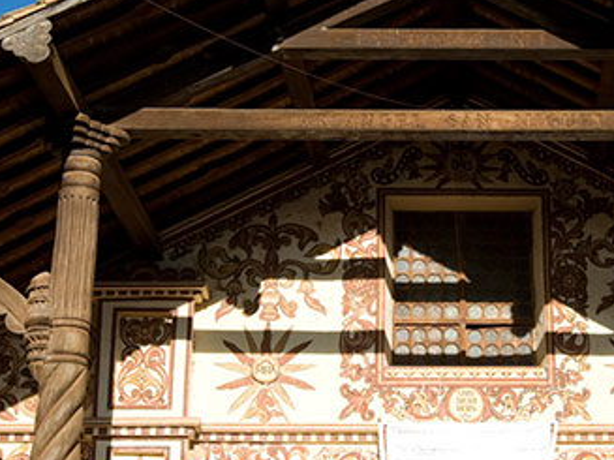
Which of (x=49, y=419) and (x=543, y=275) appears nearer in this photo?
(x=49, y=419)

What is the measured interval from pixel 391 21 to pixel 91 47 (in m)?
2.84

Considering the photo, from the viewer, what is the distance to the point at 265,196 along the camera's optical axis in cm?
1329

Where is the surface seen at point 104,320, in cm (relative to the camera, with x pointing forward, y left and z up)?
(1284, 177, -79)

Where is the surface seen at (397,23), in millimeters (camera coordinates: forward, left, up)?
(12381, -777, 1770)

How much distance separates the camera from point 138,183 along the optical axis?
12.2 metres

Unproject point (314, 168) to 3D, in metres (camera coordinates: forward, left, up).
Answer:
(13.34, -0.08, 0.57)

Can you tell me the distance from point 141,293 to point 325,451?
2.15 m

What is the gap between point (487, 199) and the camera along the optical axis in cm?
1324

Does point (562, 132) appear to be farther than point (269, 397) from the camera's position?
No

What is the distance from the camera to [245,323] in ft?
42.1

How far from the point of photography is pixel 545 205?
1308 centimetres

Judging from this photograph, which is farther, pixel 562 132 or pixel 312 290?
pixel 312 290

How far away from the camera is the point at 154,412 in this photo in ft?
41.0

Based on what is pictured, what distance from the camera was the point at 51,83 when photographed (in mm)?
10466

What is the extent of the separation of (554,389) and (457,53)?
135 inches

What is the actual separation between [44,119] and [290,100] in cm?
228

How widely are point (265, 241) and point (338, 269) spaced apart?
719mm

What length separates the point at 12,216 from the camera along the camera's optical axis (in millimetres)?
12003

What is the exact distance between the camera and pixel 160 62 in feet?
35.5

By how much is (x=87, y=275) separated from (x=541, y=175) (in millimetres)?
4851
